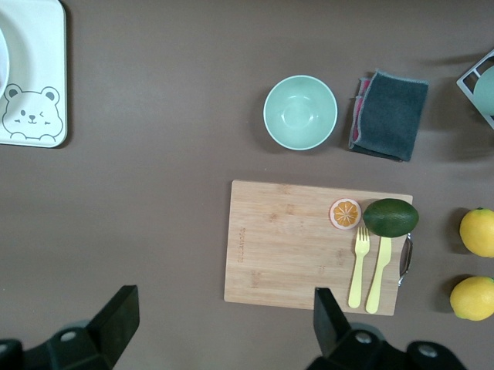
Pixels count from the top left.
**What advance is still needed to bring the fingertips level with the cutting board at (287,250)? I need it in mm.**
389mm.

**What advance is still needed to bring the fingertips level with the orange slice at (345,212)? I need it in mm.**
378mm.

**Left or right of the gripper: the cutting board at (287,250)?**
Right.

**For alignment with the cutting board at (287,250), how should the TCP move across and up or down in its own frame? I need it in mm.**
Right: 87mm and down: 108mm.

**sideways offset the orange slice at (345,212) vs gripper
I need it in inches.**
Right: 7.5in.

